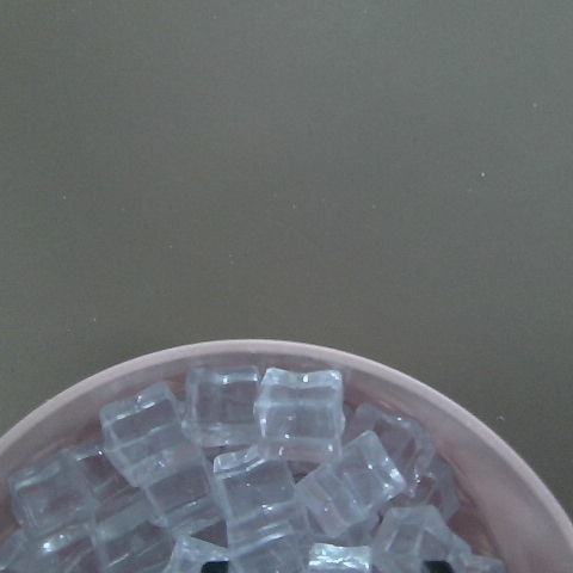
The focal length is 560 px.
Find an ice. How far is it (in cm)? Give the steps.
Location: (299, 406)
Opposite edges: (255, 413), (343, 417)
Span in pixels = sqrt((343 - 255)^2 + (417 - 413)^2) = 88 px
Real span ≈ 2.6 cm
Depth = focal length * real span / span in pixels = 560 * 2.6 / 88 = 16.5 cm
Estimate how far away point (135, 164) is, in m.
0.259
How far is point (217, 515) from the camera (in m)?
0.181
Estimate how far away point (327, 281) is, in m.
0.250
